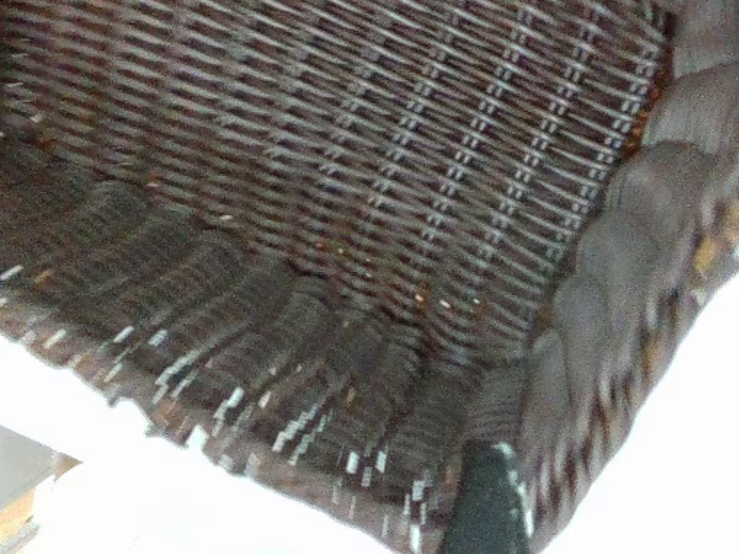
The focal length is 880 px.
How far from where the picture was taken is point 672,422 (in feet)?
1.189

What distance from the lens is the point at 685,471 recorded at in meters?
0.366

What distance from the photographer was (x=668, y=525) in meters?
0.374

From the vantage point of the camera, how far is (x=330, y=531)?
42.3 centimetres

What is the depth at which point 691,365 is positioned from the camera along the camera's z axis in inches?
13.95

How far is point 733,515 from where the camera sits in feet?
1.196

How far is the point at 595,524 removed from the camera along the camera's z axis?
1.260ft

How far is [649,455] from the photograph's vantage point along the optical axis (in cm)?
36.9
